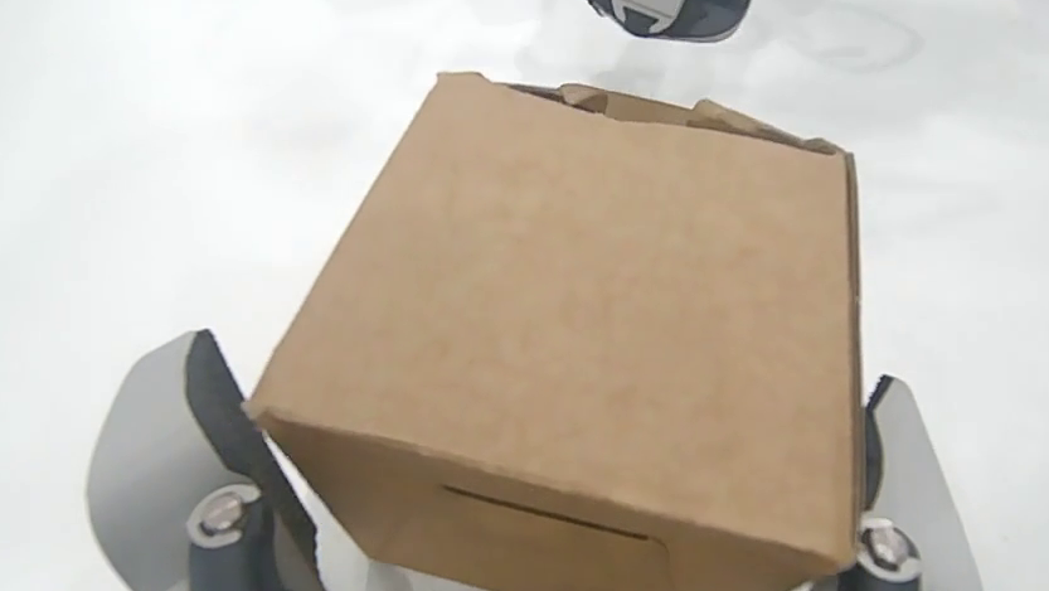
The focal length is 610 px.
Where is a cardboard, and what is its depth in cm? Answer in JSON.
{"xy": [569, 362], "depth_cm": 8.4}
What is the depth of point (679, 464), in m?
0.077
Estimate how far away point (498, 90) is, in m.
0.118
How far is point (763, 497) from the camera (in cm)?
7.5
